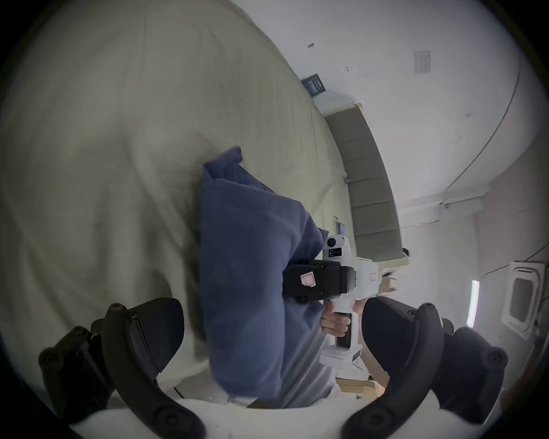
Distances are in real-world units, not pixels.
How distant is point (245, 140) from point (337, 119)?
119.6 cm

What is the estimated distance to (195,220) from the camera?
0.13 m

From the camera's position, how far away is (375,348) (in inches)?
2.25

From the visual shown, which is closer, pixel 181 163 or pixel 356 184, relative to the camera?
pixel 181 163

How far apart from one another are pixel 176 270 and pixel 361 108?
4.936ft

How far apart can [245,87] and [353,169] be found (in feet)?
2.96

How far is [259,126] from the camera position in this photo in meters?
0.24

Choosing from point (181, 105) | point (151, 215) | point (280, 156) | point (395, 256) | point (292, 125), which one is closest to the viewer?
point (151, 215)

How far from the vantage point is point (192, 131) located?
0.13m

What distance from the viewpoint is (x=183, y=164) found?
122 millimetres

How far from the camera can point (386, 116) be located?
112.0 centimetres

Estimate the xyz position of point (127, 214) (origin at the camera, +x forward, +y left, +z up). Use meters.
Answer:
(0.080, 0.095, 0.003)

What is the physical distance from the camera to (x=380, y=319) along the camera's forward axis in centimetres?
6.2

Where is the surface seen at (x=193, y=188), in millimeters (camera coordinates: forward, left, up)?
(129, 69, 26)

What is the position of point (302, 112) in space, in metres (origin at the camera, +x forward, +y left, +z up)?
(0.517, -0.102, 0.390)

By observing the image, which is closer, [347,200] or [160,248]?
[160,248]

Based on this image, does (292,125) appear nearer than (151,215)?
No

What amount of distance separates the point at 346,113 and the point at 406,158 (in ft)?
4.68

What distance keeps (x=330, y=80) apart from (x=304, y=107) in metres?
0.68

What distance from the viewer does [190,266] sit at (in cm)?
11.5

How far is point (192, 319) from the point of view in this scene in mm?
103

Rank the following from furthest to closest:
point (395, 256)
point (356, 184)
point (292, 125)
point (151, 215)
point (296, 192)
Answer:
point (356, 184), point (395, 256), point (292, 125), point (296, 192), point (151, 215)

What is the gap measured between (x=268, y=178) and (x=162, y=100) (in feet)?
0.56
